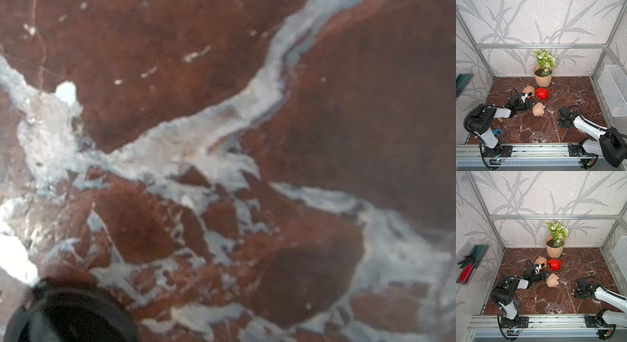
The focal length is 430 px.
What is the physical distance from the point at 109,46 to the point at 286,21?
3.7cm

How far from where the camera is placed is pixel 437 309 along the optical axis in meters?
0.121

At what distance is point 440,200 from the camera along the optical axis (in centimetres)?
11.3

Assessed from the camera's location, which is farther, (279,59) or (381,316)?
(381,316)

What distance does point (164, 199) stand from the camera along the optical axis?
103 mm

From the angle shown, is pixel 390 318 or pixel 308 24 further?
pixel 390 318

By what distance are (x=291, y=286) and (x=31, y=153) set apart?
0.223 feet

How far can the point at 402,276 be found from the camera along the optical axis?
0.384 feet

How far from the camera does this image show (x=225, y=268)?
11.0 cm

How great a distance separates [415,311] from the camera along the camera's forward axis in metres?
0.120

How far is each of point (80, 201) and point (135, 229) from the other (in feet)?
0.048

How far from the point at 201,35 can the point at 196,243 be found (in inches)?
1.79

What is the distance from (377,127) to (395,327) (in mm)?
45

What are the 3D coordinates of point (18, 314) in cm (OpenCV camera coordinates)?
(-5.2, 3.5, 10.1)

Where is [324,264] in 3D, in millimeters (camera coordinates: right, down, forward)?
(19, 19, 114)

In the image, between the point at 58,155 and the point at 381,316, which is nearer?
the point at 58,155

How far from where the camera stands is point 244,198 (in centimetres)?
10.6

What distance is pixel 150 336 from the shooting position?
0.113 metres

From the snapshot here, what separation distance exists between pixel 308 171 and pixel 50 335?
0.072 meters

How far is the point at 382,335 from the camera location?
12.1cm

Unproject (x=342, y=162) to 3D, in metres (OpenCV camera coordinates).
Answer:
(0.022, -0.002, 0.107)
